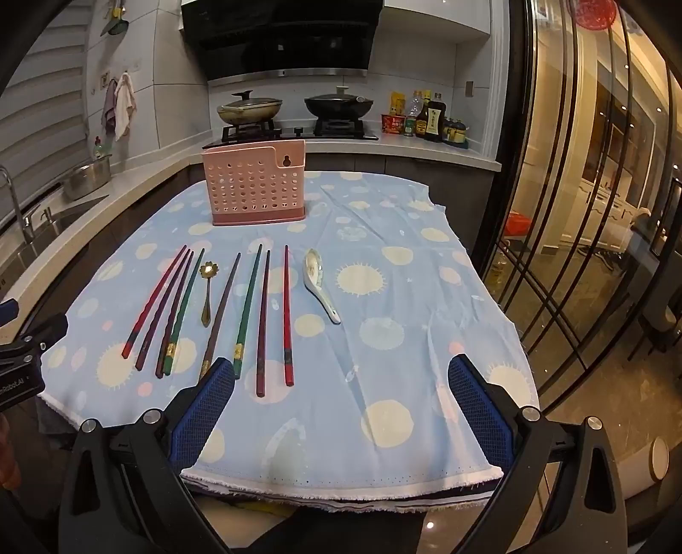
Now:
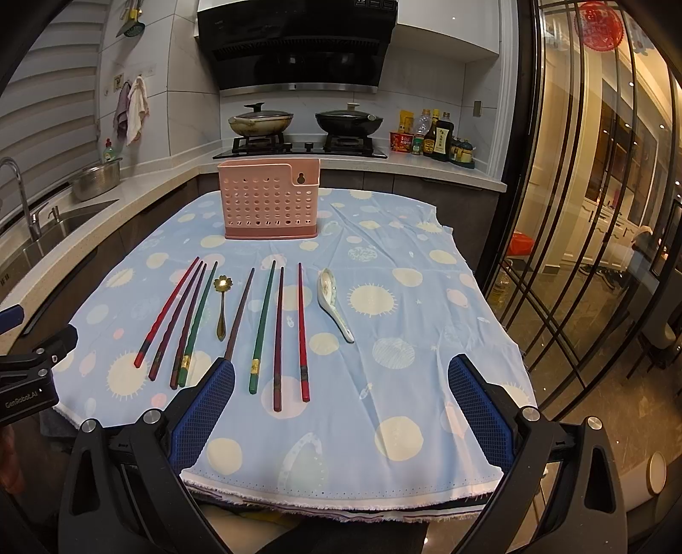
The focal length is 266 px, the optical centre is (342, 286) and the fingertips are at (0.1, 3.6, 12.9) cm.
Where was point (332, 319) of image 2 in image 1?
[318, 301]
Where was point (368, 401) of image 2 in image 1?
[355, 384]
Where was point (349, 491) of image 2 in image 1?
[335, 480]
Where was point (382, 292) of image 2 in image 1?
[371, 271]
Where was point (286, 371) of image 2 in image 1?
[270, 355]
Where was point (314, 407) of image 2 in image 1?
[298, 391]
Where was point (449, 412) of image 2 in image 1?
[441, 395]
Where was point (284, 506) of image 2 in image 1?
[270, 495]
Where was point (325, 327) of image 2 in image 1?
[310, 308]
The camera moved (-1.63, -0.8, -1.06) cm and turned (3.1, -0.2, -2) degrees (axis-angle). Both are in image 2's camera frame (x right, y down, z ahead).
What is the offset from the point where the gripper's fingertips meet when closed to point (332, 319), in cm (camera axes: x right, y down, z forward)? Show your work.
In image 1: (318, 301)
Lens distortion: small
Without the rotation = (318, 301) rotated by (-3.1, 0.2, 2) degrees = (318, 315)
Shift in x = 318 - 332 = -14 px
Pixels from centre = 318 - 342 = -24 px
Depth = (focal length × move right - pixels from centre × move ahead) / shift = (266 × (-1.63) - (-24) × (-1.06)) / (-14) = (-433.58 - 25.44) / (-14) = -459.02 / (-14) = 32.8 cm
Right of the camera = (x - centre x) × depth / focal length = (332 - 342) × 32.8 / 266 = -1.2 cm
Down from the camera = (y - centre y) × depth / focal length = (319 - 286) × 32.8 / 266 = 4.1 cm
From the fingertips = (right, down, depth) - fingertips = (-1.2, 4.1, 32.8) - (0.1, 3.6, 12.9) = (-1.3, 0.5, 19.9) cm
Between the fingers? no
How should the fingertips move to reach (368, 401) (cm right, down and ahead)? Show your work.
In image 1: (355, 384)
Lens distortion: too large to triangulate
Estimated depth ≈ 24.0 cm
Right of the camera ≈ 2.6 cm
Down from the camera ≈ 11.2 cm
From the fingertips = (right, down, depth) - fingertips = (2.6, 11.2, 24.0) - (0.1, 3.6, 12.9) = (2.5, 7.6, 11.1) cm
Between the fingers? no
